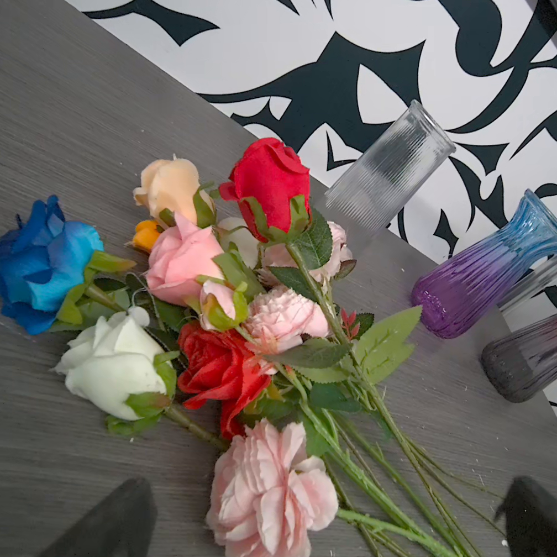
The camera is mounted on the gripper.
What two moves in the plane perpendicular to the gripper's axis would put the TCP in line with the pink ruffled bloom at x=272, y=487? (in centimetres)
Move 2.7 centimetres to the left and 9.5 centimetres down.

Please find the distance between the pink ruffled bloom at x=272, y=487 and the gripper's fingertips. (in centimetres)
Something like 12.5 centimetres.

